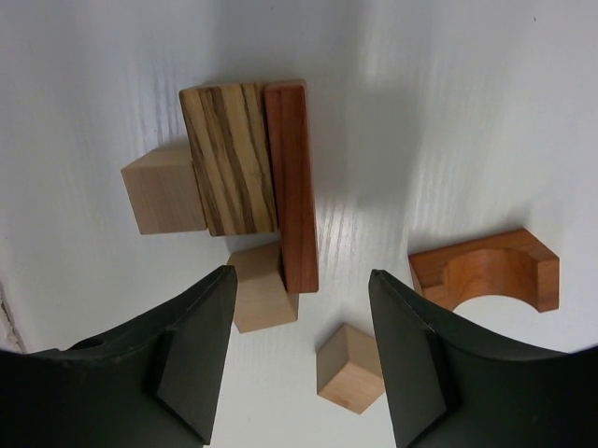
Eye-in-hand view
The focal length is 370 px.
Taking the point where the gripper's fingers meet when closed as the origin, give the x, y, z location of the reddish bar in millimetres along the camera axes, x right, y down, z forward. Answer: (-3, -38, -3)
